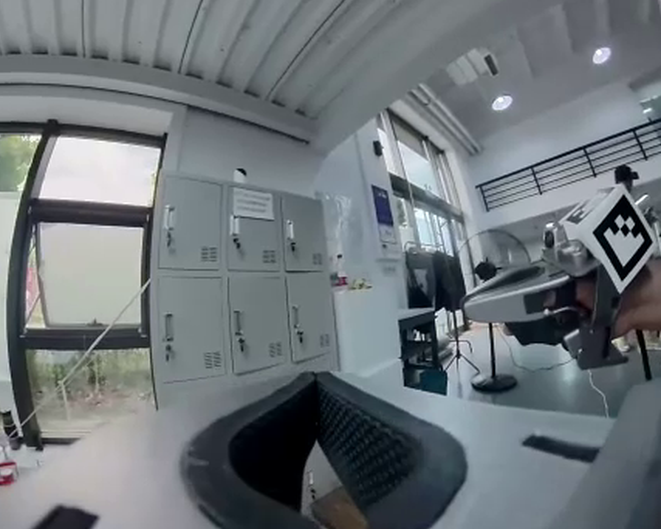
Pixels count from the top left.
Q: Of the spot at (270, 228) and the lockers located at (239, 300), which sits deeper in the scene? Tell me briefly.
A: The spot at (270, 228), I'd say.
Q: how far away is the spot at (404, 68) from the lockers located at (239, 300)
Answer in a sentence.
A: The distance is about 1.80 m.
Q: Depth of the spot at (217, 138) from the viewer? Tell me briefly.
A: Close to 1.51 m.
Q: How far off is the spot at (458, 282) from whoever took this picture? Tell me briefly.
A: 2.75 m.
